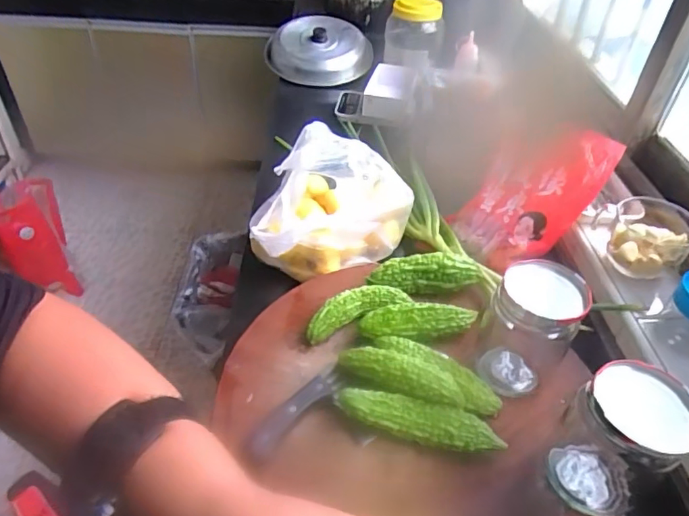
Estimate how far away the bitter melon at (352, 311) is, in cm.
64.4
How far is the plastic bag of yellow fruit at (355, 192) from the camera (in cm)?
79.7
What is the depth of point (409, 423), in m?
0.51
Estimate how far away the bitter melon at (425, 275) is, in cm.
68.1
